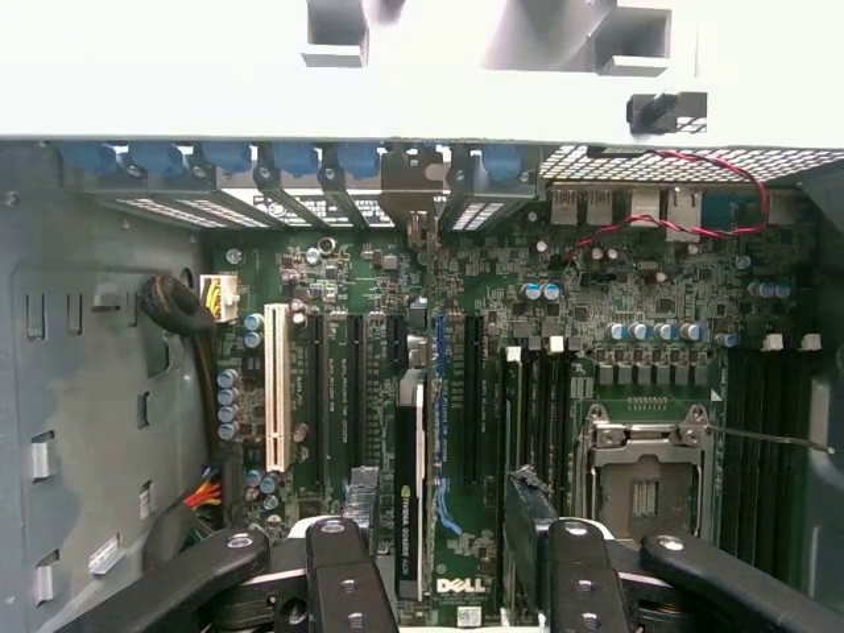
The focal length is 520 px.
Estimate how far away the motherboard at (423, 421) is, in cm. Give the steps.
Real size ~ 30.3 cm
Opposite edges: (222, 440), (784, 388)
Size in pixels = sqrt((784 - 222)**2 + (440 - 388)**2) = 564 px
Distance = focal length * real size / size in pixels = 520 * 30.3 / 564 = 27.9 cm
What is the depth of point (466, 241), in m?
0.274
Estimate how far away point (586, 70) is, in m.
0.285
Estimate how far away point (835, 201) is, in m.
0.217
